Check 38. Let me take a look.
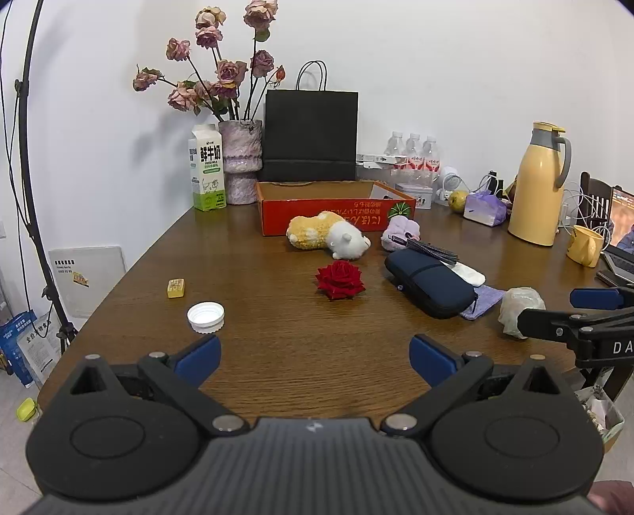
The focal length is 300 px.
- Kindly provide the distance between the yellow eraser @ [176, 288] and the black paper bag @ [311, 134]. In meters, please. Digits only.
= 0.573
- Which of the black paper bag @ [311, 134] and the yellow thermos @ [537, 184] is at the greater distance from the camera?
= black paper bag
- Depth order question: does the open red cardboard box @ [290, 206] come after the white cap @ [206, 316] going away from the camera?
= yes
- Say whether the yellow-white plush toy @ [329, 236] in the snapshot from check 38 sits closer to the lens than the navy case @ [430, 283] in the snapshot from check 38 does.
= no
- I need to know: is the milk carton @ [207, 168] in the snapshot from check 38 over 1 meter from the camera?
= no
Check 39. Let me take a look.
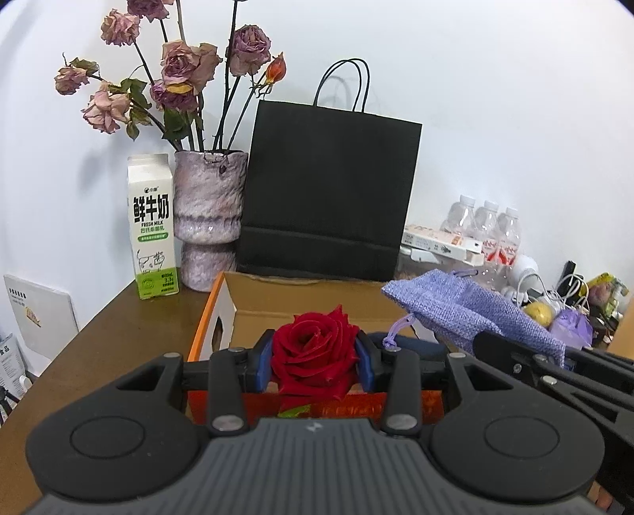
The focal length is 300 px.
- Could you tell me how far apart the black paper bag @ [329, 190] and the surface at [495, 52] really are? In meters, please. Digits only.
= 0.496
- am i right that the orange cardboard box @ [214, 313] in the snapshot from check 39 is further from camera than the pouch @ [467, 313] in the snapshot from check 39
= yes
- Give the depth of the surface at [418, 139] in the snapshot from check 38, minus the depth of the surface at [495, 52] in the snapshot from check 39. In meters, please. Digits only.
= 0.436
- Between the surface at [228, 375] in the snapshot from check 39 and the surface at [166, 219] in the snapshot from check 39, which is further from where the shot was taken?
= surface at [166, 219] in the snapshot from check 39
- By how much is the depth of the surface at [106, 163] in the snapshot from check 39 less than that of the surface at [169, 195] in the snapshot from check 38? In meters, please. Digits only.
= 0.366
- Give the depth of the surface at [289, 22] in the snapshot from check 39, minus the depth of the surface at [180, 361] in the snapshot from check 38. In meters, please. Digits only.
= 0.321
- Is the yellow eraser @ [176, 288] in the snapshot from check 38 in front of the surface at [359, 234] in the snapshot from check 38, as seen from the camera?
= yes
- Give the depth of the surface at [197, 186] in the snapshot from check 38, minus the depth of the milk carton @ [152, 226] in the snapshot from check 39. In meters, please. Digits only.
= 0.318
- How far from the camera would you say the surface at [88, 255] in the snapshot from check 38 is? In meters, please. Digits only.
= 0.910
